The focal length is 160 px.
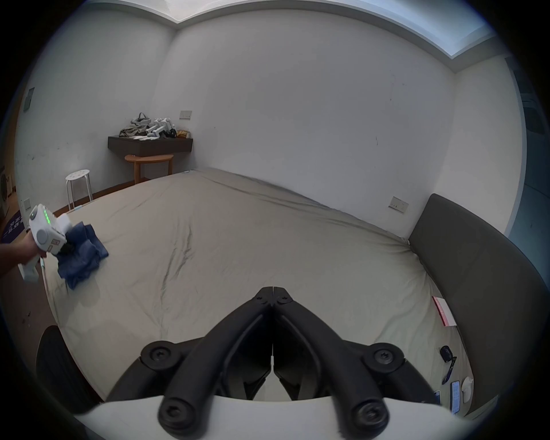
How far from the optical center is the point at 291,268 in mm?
554

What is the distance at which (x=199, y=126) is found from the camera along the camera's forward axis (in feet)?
4.366

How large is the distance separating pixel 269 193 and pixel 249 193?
168mm

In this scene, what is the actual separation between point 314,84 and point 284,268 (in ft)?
4.328

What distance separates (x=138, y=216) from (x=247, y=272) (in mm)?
539

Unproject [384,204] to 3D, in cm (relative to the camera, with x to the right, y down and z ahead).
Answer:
(91.5, -13.3, 115.5)

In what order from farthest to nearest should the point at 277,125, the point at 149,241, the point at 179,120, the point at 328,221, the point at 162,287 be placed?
the point at 179,120
the point at 277,125
the point at 328,221
the point at 149,241
the point at 162,287

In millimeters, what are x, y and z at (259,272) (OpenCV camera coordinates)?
(-49, 168, 502)

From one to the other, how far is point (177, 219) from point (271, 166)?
91.6 centimetres

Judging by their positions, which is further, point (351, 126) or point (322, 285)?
point (351, 126)

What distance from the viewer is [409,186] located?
1.031 metres

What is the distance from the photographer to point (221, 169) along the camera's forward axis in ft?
4.747

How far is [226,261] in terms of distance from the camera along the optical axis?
0.502 meters

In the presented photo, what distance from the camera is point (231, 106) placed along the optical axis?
46.77 inches

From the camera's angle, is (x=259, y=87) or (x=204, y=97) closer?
(x=259, y=87)

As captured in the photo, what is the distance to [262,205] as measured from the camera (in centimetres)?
96.6

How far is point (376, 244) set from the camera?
0.912 metres

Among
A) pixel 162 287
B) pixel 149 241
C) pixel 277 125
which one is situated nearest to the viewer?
pixel 162 287

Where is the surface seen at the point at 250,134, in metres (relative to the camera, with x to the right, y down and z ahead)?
(-0.211, -0.728, 1.252)

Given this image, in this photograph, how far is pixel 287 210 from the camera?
100.0 cm

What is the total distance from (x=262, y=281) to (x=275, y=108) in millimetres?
1264

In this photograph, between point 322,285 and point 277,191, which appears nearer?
point 322,285

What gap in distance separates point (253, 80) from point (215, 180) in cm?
94.7
